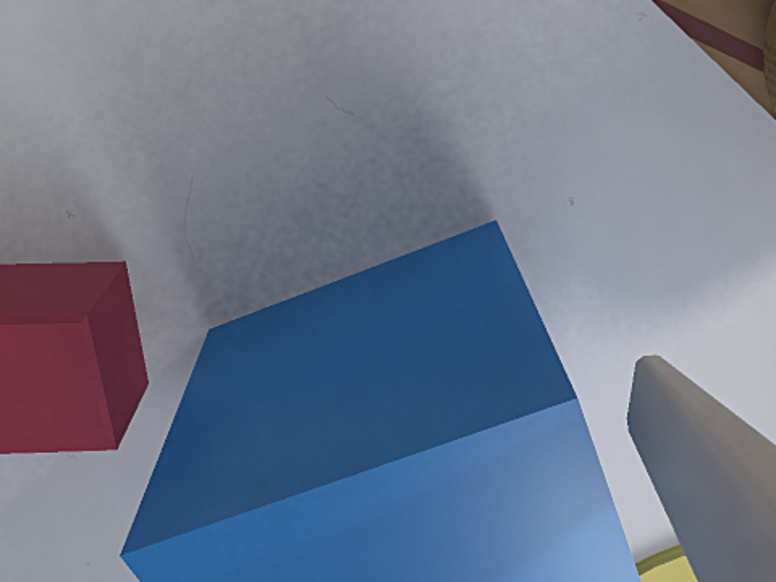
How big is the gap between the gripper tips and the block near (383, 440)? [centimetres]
1.2 centimetres.
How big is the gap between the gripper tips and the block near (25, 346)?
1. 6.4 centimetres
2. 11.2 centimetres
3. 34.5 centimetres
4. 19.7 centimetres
1
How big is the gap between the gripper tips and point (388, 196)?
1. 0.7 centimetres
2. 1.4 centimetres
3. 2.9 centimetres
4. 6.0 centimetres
4
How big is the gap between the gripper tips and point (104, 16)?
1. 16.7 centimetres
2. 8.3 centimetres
2
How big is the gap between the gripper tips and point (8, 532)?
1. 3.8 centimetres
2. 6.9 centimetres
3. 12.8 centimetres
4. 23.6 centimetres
3
